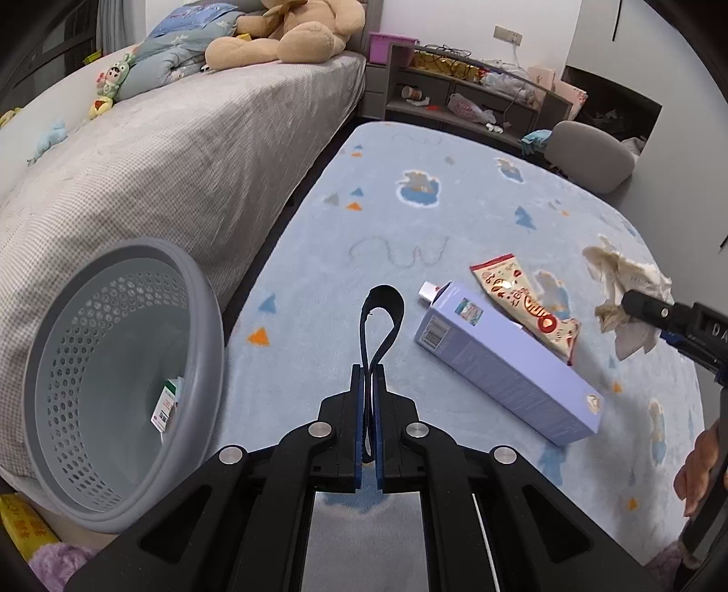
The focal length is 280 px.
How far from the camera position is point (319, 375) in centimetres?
18.3

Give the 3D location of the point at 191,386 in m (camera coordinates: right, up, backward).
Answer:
(-0.102, -0.044, -0.136)

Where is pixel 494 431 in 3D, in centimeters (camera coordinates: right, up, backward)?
(9.2, -8.6, -17.1)

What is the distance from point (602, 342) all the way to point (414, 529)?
26.5 centimetres

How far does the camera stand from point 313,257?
0.241 metres

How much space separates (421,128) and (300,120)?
427 mm

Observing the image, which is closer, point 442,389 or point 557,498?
point 557,498

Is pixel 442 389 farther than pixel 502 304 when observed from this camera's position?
No

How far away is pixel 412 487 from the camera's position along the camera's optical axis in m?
0.065

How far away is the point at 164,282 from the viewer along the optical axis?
0.232 meters

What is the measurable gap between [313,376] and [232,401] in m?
0.059

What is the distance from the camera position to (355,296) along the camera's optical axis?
0.729 feet

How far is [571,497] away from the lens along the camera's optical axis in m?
0.138

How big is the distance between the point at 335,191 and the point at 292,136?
1.803ft

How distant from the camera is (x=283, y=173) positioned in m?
0.699

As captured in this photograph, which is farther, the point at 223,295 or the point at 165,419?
the point at 223,295

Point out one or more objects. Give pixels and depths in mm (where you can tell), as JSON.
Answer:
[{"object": "blue rug", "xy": [410, 219], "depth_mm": 284}, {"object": "small carton", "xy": [167, 403], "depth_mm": 323}, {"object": "bed", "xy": [182, 150], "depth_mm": 327}, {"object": "looped black strap", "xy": [380, 314]}, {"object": "snack wrapper", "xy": [523, 301], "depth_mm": 204}]

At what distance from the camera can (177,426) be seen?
12.2 cm
